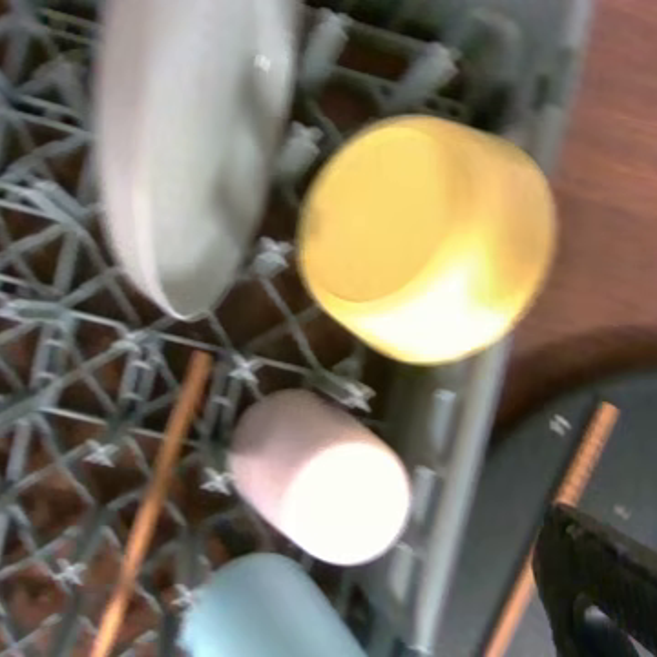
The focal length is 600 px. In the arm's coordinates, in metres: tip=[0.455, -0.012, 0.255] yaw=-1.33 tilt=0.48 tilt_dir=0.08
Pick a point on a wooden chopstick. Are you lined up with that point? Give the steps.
Wooden chopstick: at (201, 362)
Going straight down, the gripper lands at: (214, 393)
Gap right in the image ≈ -0.008 m
Gap up in the image ≈ 0.018 m
Image right, in the arm's axes = (cos(yaw), sin(yaw)) = (cos(-1.33), sin(-1.33)) = (0.238, -0.971)
Image up, in the arm's axes = (-sin(yaw), cos(yaw)) = (0.971, 0.238)
Move = gap right * image right + gap up * image up = -0.008 * (0.238, -0.971) + 0.018 * (0.971, 0.238) = (0.016, 0.012) m
Goal = tip + move = (0.455, -0.012) + (0.016, 0.012) = (0.471, 0.000) m
Length of the move = sqrt(0.016^2 + 0.012^2) = 0.02000 m
Lined up (within 0.02 m)? 0.02000 >= 0.02, so no
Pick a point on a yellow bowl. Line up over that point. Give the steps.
Yellow bowl: at (427, 212)
Going straight down, the gripper lands at: (214, 393)
Gap right in the image ≈ 0.085 m
Gap up in the image ≈ 0.085 m
Image right, in the arm's axes = (cos(yaw), sin(yaw)) = (cos(-1.33), sin(-1.33)) = (0.238, -0.971)
Image up, in the arm's axes = (-sin(yaw), cos(yaw)) = (0.971, 0.238)
Move = gap right * image right + gap up * image up = 0.085 * (0.238, -0.971) + 0.085 * (0.971, 0.238) = (0.103, -0.062) m
Goal = tip + move = (0.455, -0.012) + (0.103, -0.062) = (0.558, -0.074) m
Length of the move = sqrt(0.103^2 + (-0.062)^2) = 0.120 m
Already lined up (within 0.02 m)? 0.120 >= 0.02, so no
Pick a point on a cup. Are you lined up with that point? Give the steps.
Cup: at (318, 473)
Going straight down, the gripper lands at: (214, 393)
Gap right in the image ≈ 0.042 m
Gap up in the image ≈ -0.026 m
Image right, in the arm's axes = (cos(yaw), sin(yaw)) = (cos(-1.33), sin(-1.33)) = (0.238, -0.971)
Image up, in the arm's axes = (-sin(yaw), cos(yaw)) = (0.971, 0.238)
Move = gap right * image right + gap up * image up = 0.042 * (0.238, -0.971) + (-0.026) * (0.971, 0.238) = (-0.015, -0.047) m
Goal = tip + move = (0.455, -0.012) + (-0.015, -0.047) = (0.440, -0.059) m
Length of the move = sqrt((-0.015)^2 + (-0.047)^2) = 0.049 m
Lined up (within 0.02 m)? 0.049 >= 0.02, so no
